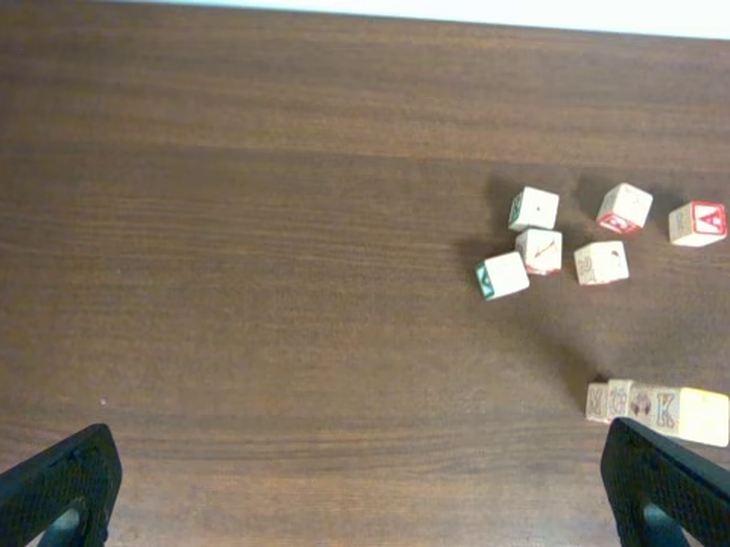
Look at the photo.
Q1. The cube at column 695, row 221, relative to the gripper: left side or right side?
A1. Right.

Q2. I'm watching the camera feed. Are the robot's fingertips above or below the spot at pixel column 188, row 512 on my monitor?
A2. The robot's fingertips appear above the spot at pixel column 188, row 512 in the photo.

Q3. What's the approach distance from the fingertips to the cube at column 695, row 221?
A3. Around 334 millimetres forward.

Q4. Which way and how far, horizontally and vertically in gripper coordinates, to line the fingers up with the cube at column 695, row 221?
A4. Shift 288 millimetres right and 74 millimetres down.

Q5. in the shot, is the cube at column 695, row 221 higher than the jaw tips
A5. Yes.

